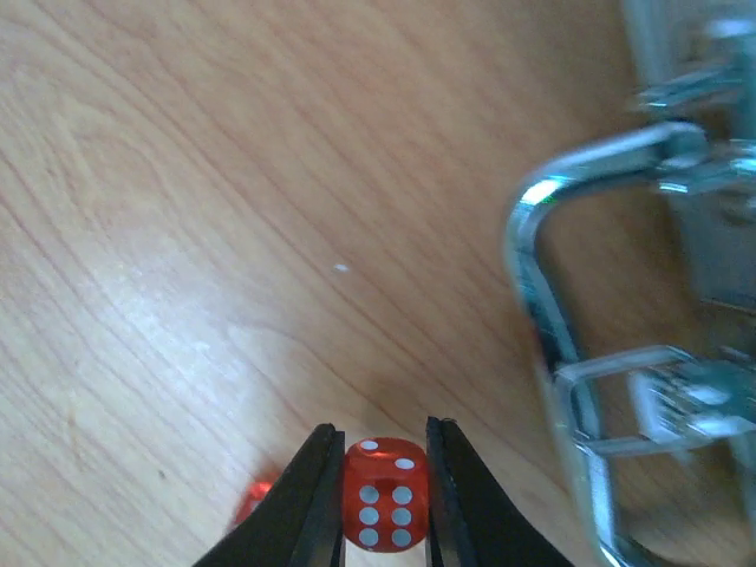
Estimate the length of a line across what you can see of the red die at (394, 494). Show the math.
Real span ≈ 1.5 cm
Opposite edges: (343, 494), (428, 494)
Span in the image = 428 - 343 = 85 px
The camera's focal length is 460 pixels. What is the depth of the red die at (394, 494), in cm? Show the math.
Depth = focal length * real span / span in the image = 460 * 1.5 / 85 = 8.1 cm
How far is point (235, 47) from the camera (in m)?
0.100
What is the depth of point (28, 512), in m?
0.114
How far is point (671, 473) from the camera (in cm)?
11.2
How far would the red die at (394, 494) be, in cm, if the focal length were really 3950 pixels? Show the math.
Depth = focal length * real span / span in the image = 3950 * 1.5 / 85 = 69.7 cm
